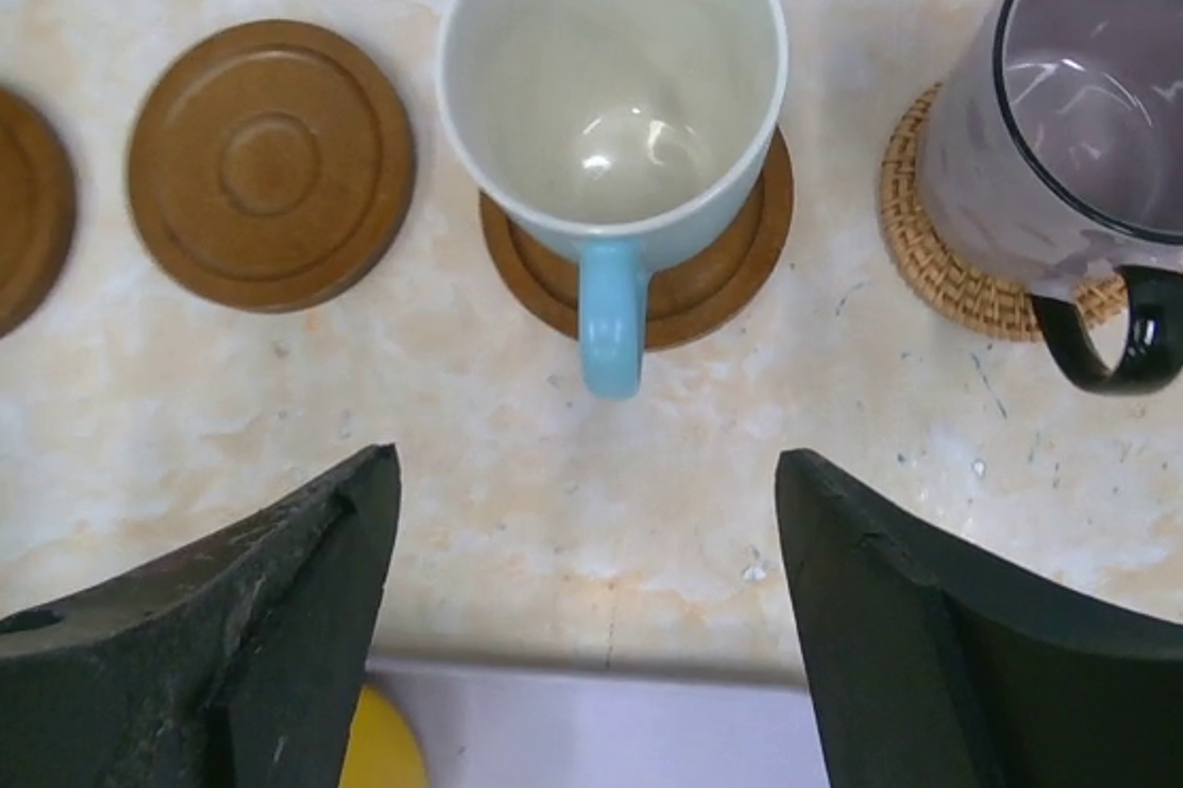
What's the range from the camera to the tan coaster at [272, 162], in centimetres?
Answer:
30.7 centimetres, roughly.
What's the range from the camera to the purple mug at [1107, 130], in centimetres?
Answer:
27.4 centimetres, roughly.
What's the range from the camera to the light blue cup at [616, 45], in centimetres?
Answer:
25.0 centimetres, roughly.
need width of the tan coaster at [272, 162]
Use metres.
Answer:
Looks like 0.108 metres.
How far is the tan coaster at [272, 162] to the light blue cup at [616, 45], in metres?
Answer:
Close to 0.141 metres.
